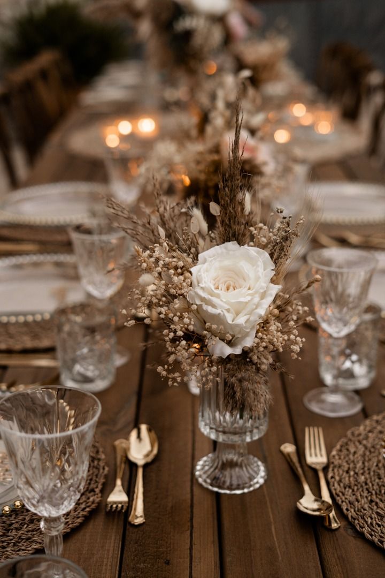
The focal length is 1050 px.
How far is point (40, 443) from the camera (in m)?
0.87
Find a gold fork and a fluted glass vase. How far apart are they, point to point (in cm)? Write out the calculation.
Gold fork: pixel (318, 464), depth ≈ 104.7 cm
Fluted glass vase: pixel (229, 443), depth ≈ 102.5 cm
Gap in the image plane ≈ 9.4 cm
Depth gap = 104.7 - 102.5 = 2.2 cm
Total distance = sqrt(gap in the image plane^2 + depth gap^2) = sqrt(9.4^2 + 2.2^2) = 9.7 cm
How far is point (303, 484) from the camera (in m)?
1.01
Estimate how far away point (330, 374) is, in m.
1.21
